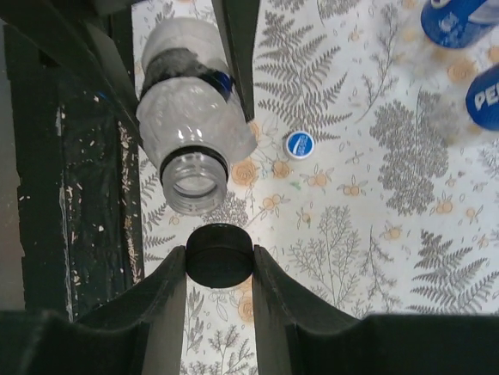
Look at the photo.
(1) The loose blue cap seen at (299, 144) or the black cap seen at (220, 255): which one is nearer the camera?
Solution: The black cap.
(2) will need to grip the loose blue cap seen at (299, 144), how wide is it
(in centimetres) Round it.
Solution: 3 centimeters.
